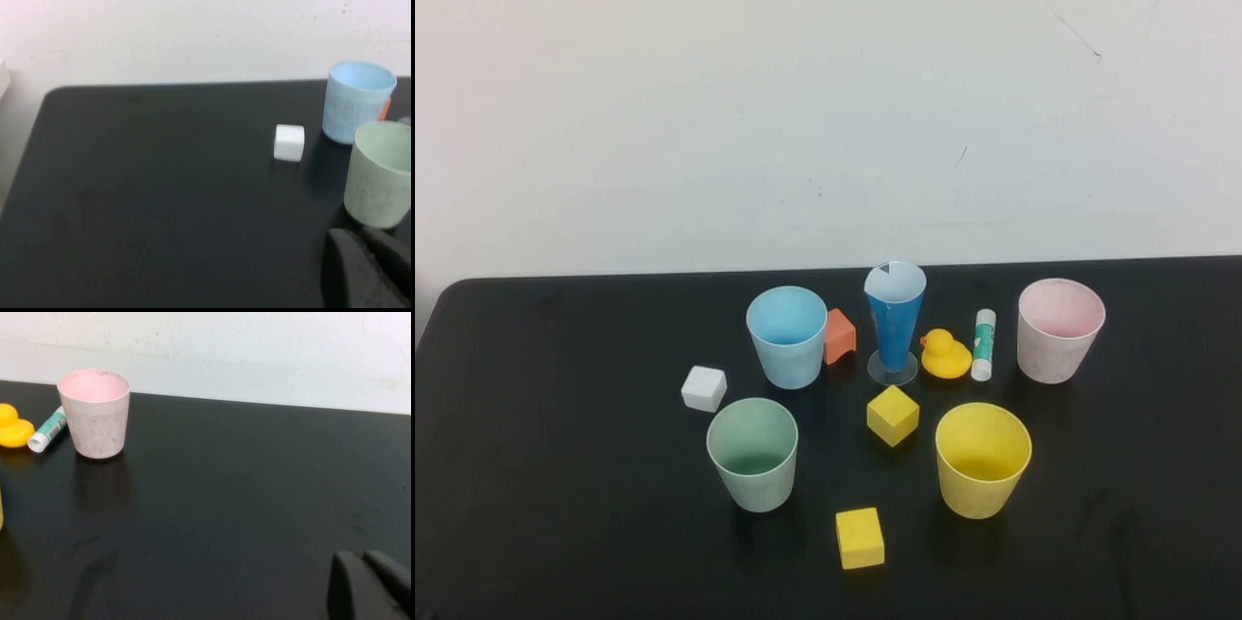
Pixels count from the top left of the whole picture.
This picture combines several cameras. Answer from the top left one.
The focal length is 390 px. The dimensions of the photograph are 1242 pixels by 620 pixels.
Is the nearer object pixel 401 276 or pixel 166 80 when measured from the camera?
pixel 401 276

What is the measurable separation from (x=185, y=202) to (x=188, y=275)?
0.091 m

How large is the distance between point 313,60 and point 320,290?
41.7 cm

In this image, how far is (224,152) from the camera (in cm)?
49.6

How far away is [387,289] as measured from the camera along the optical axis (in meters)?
0.079

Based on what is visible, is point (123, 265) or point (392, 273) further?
point (123, 265)

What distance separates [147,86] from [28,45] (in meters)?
0.178

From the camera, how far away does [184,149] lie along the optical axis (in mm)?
499

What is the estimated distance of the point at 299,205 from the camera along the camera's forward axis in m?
0.425

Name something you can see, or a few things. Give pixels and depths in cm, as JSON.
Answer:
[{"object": "green cup", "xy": [380, 174], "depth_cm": 36.6}, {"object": "blue cup", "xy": [358, 98], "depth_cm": 46.2}]

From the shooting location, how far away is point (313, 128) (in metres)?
0.545

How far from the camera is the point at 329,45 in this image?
0.633m

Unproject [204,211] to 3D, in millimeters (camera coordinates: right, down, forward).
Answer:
(-3, 56, 414)

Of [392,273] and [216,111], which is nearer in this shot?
[392,273]

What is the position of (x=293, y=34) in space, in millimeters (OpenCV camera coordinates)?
(135, -193, 612)

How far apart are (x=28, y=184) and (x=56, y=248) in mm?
105

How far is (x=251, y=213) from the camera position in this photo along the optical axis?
414 millimetres

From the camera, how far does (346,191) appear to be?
1.371 feet
